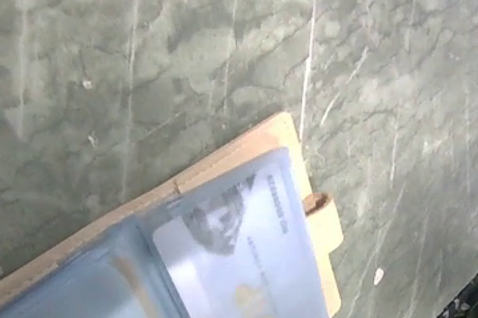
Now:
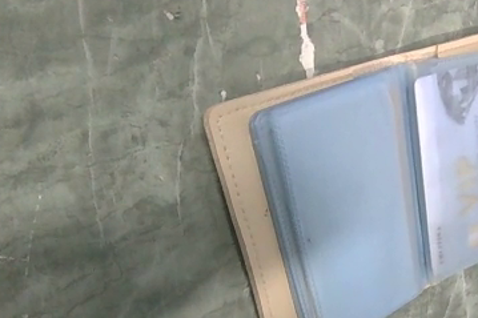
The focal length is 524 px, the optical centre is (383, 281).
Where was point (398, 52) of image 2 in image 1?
[124, 201]
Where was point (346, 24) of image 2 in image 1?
[31, 198]
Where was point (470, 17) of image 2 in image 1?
[221, 120]
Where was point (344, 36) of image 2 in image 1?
[31, 214]
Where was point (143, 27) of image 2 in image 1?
out of view
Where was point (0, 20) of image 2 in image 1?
out of view
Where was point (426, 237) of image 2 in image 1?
out of view
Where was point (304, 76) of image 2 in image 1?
out of view
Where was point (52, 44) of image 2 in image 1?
out of view
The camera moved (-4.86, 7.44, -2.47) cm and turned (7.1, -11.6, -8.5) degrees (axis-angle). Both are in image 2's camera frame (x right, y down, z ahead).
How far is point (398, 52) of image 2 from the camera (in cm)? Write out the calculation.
In image 1: (124, 201)
Lens distortion: small
Without the rotation = (124, 201) rotated by (-7.1, 11.6, 8.5) degrees = (256, 243)
Parallax in y = 243 - 52 = 191 px
Pixels from centre = 243 - 281 = -38 px
Depth = (focal length * move down - pixels from centre * move ahead) / parallax = (524 * 7.44 - (-38) * (-2.47)) / 191 = (3898.56 - 93.86) / 191 = 3804.7 / 191 = 19.9 cm
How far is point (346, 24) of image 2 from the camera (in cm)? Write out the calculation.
In image 1: (31, 198)
Lens distortion: too large to triangulate
Depth by eye ~ 18.1 cm
